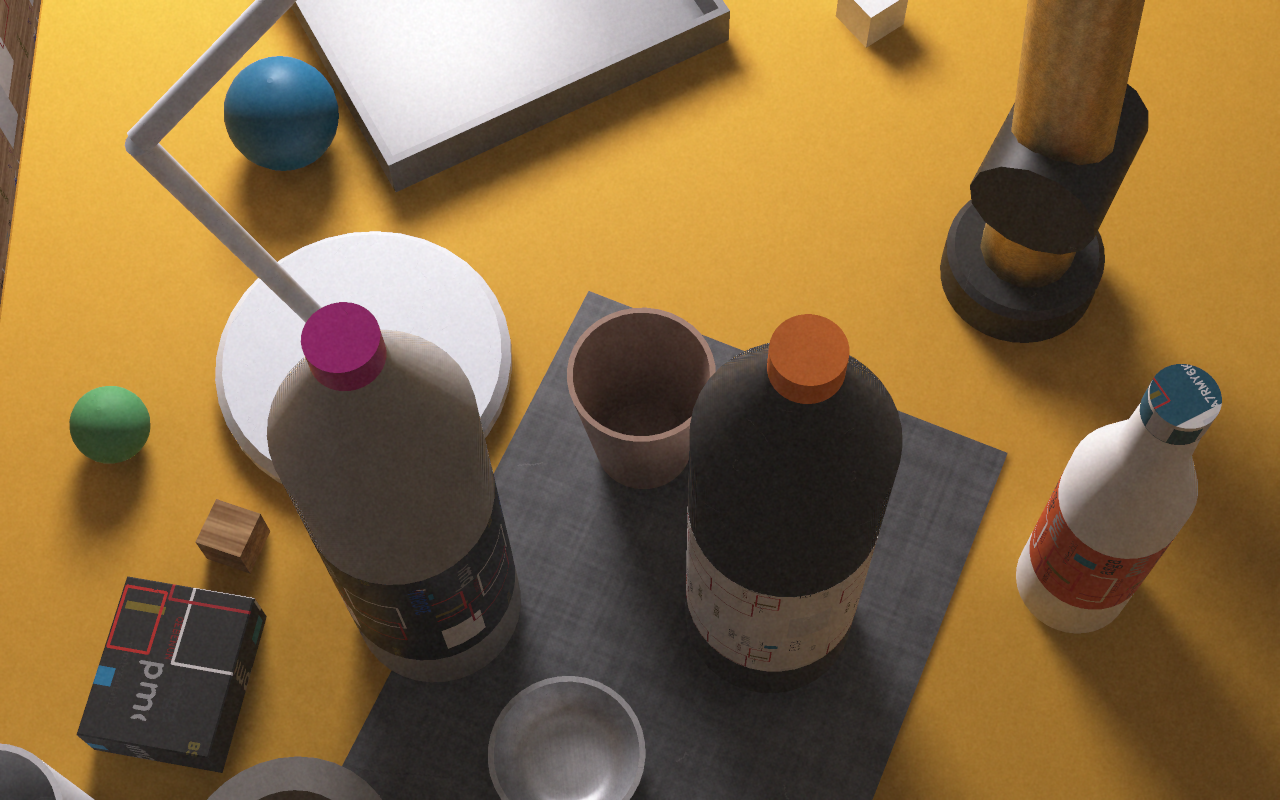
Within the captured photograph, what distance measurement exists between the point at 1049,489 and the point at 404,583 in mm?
379

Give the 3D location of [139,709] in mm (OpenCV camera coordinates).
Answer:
(-253, 156, 894)

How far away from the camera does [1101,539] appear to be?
82.1cm

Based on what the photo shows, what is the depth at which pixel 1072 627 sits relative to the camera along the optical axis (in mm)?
928

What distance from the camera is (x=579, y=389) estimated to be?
0.92 m

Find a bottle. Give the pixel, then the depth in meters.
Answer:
[785,504], 0.704 meters

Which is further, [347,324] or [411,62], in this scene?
[411,62]

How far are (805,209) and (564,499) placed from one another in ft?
0.76

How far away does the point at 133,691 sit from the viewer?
2.946 feet

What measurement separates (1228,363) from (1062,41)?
0.941 ft

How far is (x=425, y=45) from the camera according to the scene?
110.0 cm

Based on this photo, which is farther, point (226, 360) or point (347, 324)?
point (226, 360)

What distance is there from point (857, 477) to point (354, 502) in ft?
0.66

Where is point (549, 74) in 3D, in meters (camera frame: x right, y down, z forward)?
(-0.056, -0.200, 1.090)

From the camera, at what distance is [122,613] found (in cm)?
91.6

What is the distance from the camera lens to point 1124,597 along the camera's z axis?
89.2 cm

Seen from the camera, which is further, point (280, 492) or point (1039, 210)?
point (280, 492)

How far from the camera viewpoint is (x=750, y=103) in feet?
3.55
